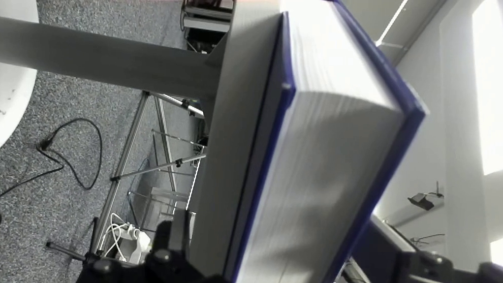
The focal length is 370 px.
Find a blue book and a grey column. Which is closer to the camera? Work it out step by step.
Blue book: pixel (343, 113), depth ≈ 11.7 cm
Grey column: pixel (144, 66), depth ≈ 68.7 cm
Compare the depths: 11.7 < 68.7
Answer: blue book
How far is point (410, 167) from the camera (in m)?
3.781
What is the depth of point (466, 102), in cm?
291.2
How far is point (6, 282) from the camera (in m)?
1.126
